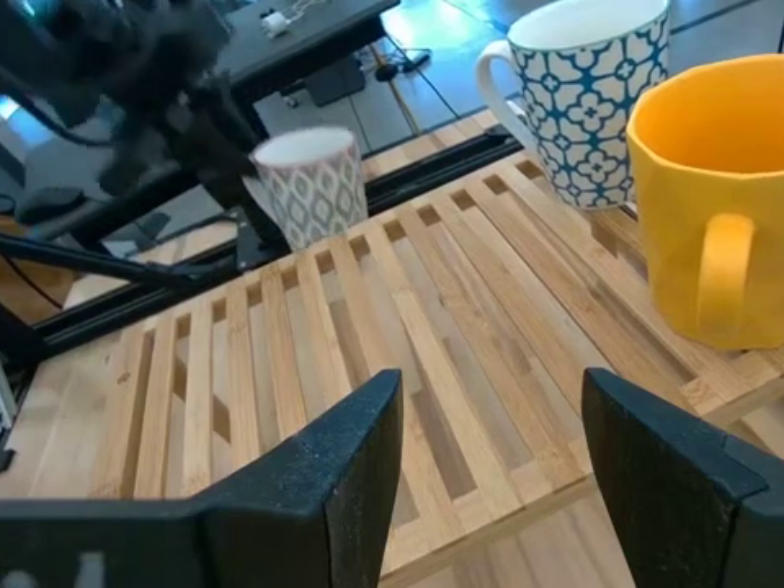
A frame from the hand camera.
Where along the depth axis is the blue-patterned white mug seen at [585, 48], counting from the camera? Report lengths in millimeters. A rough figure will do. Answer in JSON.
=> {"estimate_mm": 253}
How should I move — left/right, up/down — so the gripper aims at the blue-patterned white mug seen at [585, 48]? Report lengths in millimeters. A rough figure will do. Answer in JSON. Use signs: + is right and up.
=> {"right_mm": 55, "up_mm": 79}
